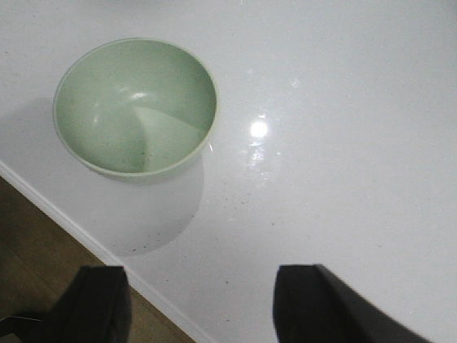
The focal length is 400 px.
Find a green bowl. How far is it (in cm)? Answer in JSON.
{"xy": [136, 101], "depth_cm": 39.8}
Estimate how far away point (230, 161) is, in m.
0.373
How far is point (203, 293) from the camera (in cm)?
32.5
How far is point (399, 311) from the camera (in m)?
0.319
